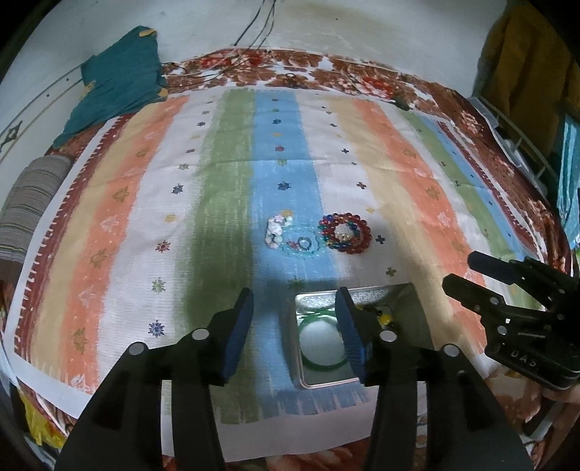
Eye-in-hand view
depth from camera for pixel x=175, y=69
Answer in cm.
The depth is 63 cm.

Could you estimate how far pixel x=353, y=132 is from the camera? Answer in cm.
Close to 50 cm.

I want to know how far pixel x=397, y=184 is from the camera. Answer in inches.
16 in.

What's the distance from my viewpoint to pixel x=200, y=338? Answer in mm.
It's about 75 mm away.

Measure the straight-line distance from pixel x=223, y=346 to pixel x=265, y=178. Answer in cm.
Looks like 34 cm.

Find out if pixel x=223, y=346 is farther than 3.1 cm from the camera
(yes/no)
Yes.

